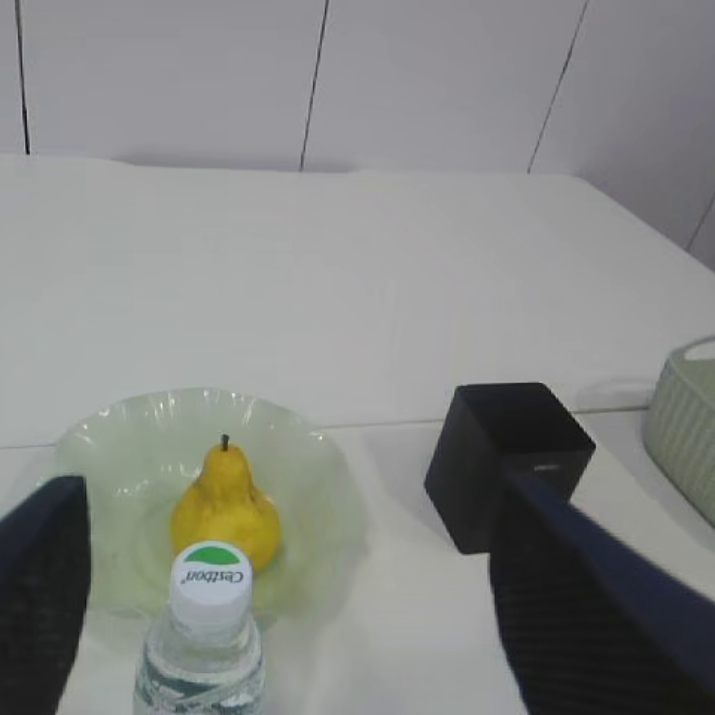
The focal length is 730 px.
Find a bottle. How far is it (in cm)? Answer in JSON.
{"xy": [203, 659], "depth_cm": 29.1}
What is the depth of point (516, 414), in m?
0.528
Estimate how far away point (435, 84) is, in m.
1.111
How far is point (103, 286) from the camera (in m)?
0.788
